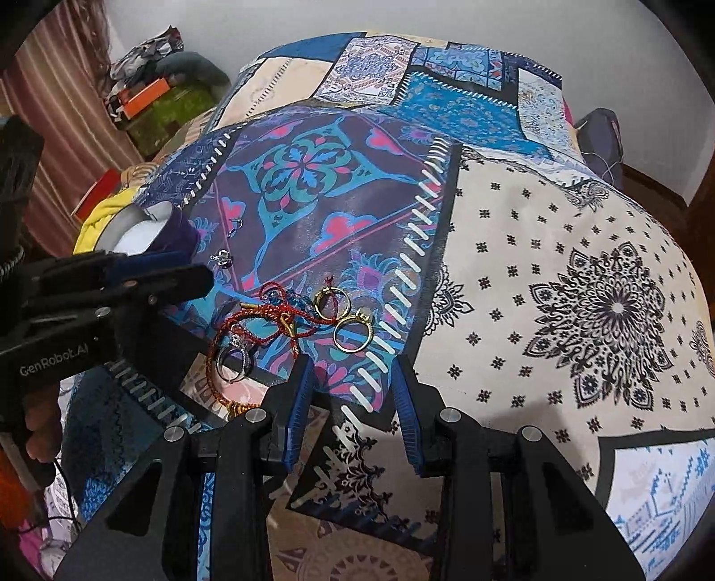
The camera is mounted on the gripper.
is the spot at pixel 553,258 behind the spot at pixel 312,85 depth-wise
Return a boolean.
False
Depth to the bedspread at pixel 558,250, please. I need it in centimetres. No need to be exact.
13 centimeters
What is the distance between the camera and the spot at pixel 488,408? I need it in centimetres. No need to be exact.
10 centimeters
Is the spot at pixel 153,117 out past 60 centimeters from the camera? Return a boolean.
True
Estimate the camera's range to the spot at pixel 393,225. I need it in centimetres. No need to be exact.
16 centimeters
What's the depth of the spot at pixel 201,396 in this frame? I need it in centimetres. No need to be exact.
13 centimeters
